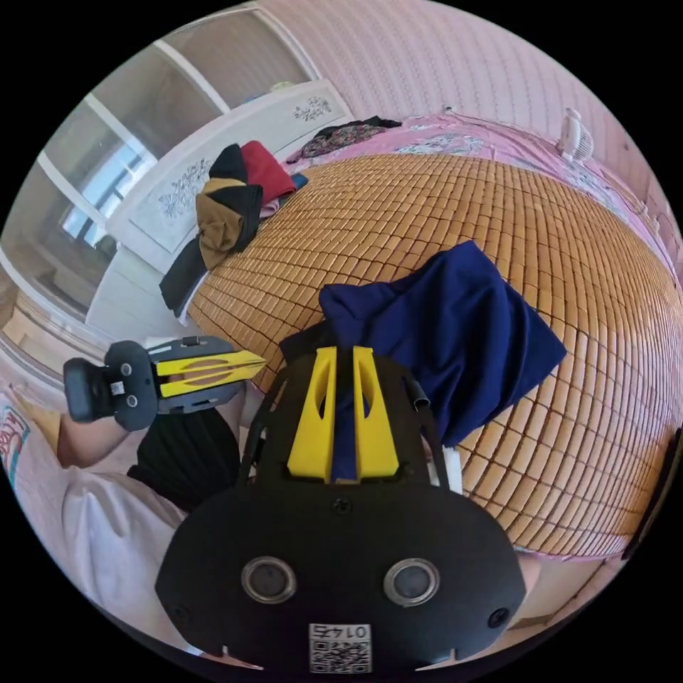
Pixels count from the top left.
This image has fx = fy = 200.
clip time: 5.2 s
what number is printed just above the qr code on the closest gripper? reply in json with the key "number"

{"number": "0145"}

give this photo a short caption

grippers handling clothes on a woven mat

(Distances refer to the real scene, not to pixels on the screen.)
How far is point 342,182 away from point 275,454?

664 mm.

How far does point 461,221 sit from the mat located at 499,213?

85 mm.

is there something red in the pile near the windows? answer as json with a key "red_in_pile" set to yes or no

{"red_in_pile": "yes"}

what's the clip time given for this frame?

5.2 s

